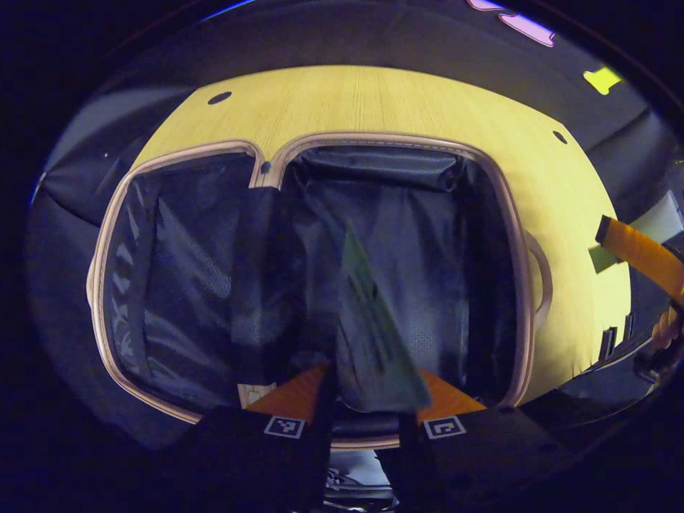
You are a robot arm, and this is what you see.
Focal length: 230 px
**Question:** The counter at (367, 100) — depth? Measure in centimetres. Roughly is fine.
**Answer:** Estimated at 31 centimetres.

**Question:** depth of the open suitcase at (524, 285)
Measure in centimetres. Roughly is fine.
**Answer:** I'd estimate 15 centimetres.

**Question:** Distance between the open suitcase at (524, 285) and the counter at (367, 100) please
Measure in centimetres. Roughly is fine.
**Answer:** It comes to 40 centimetres.

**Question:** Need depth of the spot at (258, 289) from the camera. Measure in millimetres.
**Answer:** 157 millimetres.

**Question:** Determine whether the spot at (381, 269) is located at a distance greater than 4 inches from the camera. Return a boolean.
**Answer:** true

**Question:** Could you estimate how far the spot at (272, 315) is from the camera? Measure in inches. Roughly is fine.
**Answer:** Close to 6 inches.

